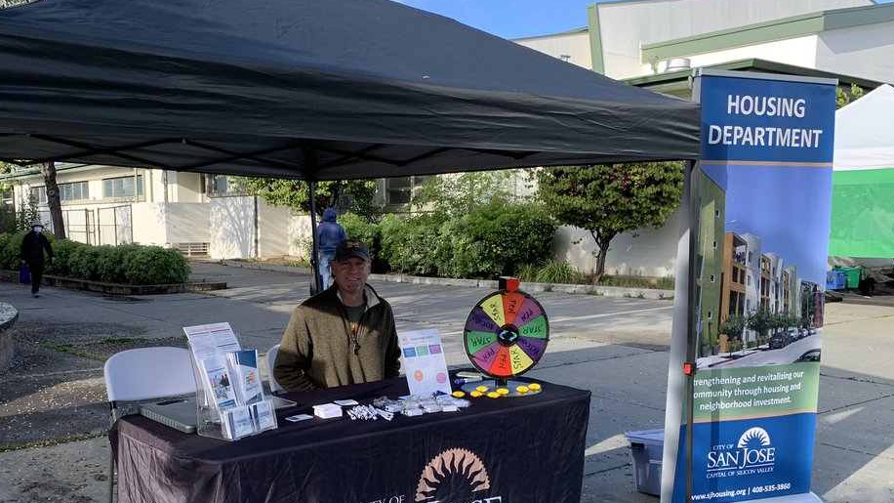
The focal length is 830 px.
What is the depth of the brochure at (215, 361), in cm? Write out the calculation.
Endpoints: (205, 324), (223, 410)
Actual size ≈ 32.4 cm
Apparent size = √((223 − 205)² + (410 − 324)²) = 88 px
Depth = focal length × actual size ÷ apparent size = 830 × 32.4 ÷ 88 = 305.6 cm
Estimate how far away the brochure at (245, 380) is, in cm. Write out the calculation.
Endpoints: (240, 349), (252, 404)
Actual size ≈ 21.0 cm
Apparent size = √((252 − 240)² + (404 − 349)²) = 56 px
Depth = focal length × actual size ÷ apparent size = 830 × 21.0 ÷ 56 = 311.2 cm
